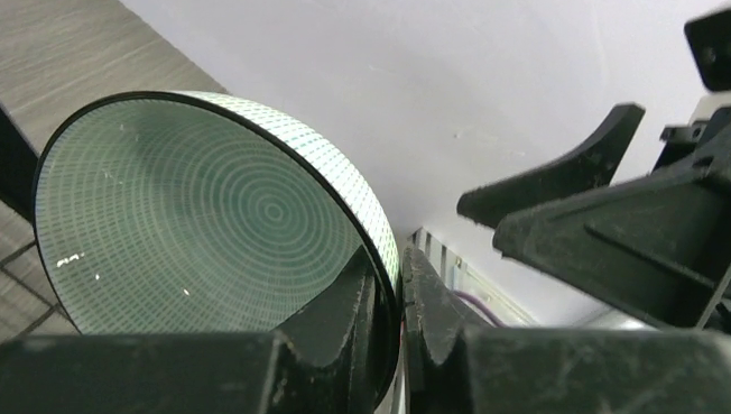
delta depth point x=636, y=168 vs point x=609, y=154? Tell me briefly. I'd say 30.4 centimetres.
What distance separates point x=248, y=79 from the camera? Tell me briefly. Close to 57.5 centimetres.
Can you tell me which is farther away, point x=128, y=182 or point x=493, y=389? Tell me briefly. Point x=128, y=182, by depth.
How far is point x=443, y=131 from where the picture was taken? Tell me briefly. Estimated at 58.3 centimetres.
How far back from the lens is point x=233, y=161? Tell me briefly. Around 15.8 centimetres.
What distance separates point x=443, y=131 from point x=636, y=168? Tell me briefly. It comes to 24.1 centimetres.
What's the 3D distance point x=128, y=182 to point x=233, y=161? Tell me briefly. I get 3.3 centimetres.
